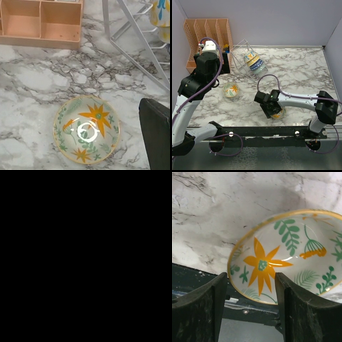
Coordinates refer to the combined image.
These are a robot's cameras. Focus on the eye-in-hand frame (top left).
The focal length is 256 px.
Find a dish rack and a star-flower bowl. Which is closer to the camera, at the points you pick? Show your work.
Dish rack: at (140, 37), depth ≈ 45.1 cm
Star-flower bowl: at (86, 129), depth ≈ 50.1 cm
Depths: 45.1 < 50.1
Closer: dish rack
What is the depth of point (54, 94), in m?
0.535
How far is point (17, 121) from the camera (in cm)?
51.9
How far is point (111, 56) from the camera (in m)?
0.560
